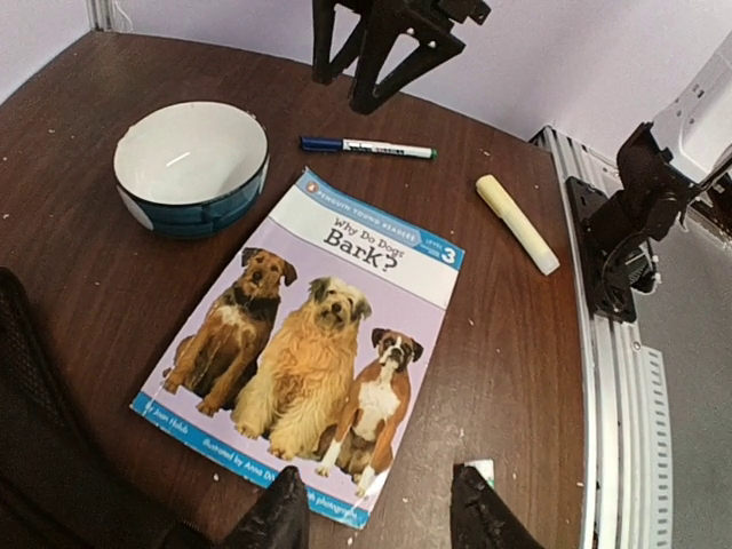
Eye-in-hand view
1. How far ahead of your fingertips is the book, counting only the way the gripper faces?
5.0 inches.
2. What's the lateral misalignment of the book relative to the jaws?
2.0 inches to the left.
